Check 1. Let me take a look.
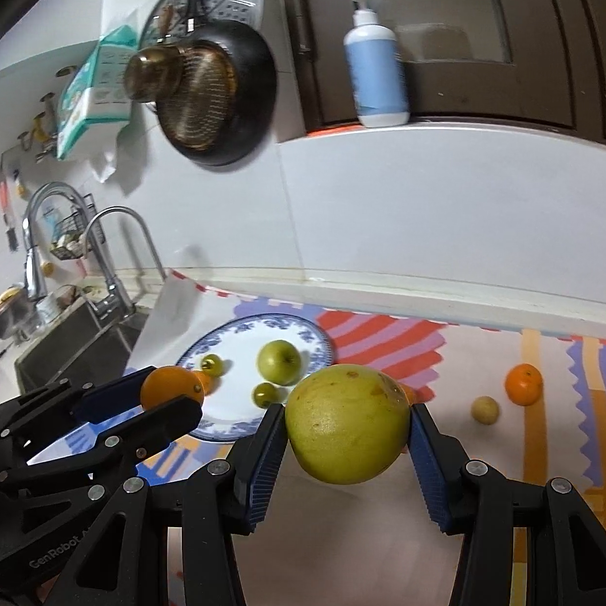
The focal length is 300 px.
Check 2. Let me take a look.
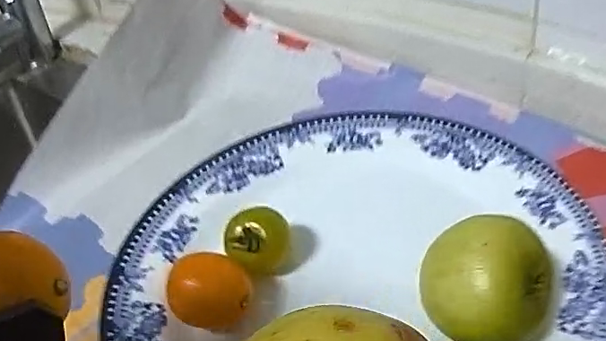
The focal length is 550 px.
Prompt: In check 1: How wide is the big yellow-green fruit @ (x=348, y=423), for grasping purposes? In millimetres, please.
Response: ~45 mm

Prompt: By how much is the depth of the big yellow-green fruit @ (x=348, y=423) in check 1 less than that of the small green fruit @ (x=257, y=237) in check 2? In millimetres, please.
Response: 131 mm

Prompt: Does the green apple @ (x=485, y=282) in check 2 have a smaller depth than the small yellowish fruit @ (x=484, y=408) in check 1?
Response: yes

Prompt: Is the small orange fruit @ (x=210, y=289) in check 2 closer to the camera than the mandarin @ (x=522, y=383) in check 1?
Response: yes

